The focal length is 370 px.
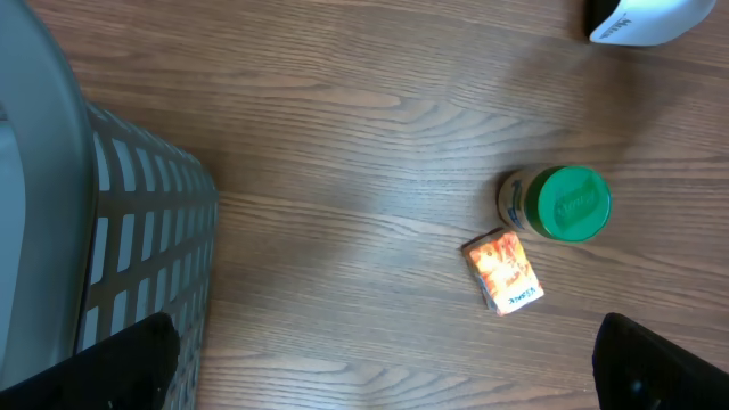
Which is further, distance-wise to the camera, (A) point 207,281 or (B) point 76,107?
(A) point 207,281

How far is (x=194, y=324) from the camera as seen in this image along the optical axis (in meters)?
0.313

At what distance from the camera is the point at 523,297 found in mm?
368

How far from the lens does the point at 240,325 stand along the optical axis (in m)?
0.384

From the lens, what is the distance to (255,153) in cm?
37.5

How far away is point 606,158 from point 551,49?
0.430ft

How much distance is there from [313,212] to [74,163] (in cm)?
28.0

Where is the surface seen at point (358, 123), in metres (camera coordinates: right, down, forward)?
(-0.008, -0.085, 0.379)

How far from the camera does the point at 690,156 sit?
401mm

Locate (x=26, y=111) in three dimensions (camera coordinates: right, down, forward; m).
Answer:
(-0.093, -0.026, 0.101)

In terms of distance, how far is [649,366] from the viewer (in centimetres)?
7.6

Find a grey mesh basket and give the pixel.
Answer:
(136, 262)

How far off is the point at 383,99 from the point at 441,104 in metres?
0.061

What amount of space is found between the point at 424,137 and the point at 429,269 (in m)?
0.139

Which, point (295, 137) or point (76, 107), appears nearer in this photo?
point (76, 107)

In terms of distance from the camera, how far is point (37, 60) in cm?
10.1

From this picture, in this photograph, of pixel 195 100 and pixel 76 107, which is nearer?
pixel 76 107

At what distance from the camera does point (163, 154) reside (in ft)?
0.739
